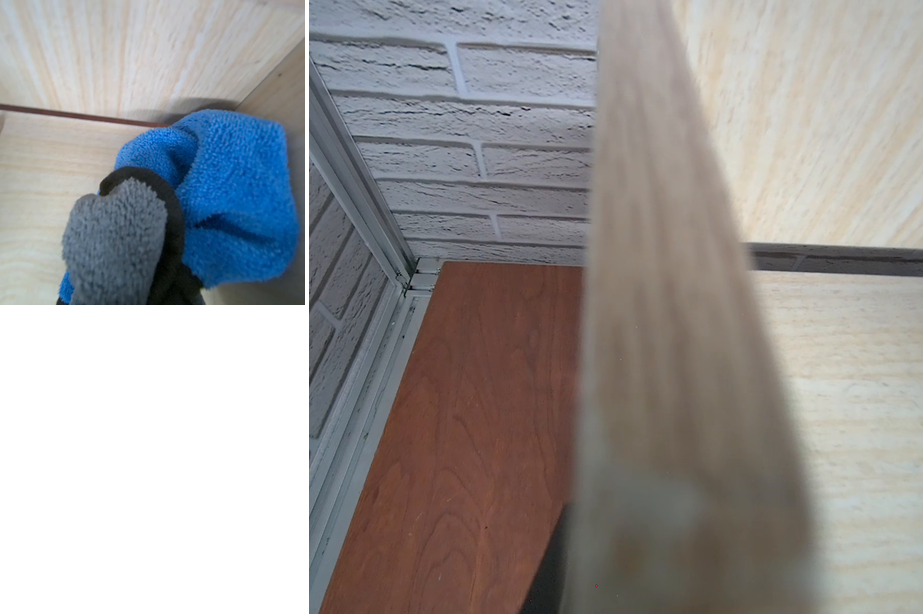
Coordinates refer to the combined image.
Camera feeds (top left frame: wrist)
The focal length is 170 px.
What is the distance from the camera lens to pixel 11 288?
10.0 centimetres

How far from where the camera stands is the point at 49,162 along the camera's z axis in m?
0.131

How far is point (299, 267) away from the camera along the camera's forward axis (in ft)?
0.234

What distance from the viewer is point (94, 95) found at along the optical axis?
10.9 centimetres

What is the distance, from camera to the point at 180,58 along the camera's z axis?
0.087 m

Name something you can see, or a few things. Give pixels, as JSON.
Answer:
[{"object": "cloth", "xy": [232, 185]}]

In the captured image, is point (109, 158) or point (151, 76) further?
point (109, 158)

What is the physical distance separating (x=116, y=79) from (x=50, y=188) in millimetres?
90

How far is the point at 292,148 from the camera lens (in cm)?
8.1

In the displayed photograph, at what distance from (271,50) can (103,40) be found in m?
0.080

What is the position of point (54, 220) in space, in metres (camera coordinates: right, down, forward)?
(-0.070, 0.045, 0.118)

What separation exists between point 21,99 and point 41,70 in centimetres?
3.7

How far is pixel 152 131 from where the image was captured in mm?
85

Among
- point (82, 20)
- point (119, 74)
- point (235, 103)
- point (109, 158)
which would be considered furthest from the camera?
point (109, 158)

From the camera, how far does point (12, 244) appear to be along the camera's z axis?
108 millimetres

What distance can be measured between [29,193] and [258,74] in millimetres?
165

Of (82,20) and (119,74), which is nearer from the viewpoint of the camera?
(82,20)

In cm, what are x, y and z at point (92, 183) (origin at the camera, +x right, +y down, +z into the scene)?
(-4.7, 2.3, 13.0)
